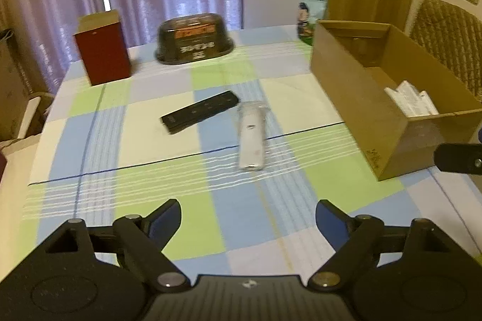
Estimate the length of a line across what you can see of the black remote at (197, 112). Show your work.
Actual span ≈ 15.2 cm
Edges: (164, 126), (238, 97)
Span in the image = √((238 − 164)² + (126 − 97)²) = 79 px
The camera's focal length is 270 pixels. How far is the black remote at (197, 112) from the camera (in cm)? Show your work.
Distance from the camera = focal length × actual span / span in the image = 270 × 15.2 / 79 = 51.9 cm
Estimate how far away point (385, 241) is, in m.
0.085
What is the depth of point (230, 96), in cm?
51.2
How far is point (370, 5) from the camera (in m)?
0.826
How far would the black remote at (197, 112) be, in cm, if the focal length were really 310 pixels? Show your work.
Distance from the camera = focal length × actual span / span in the image = 310 × 15.2 / 79 = 59.6 cm
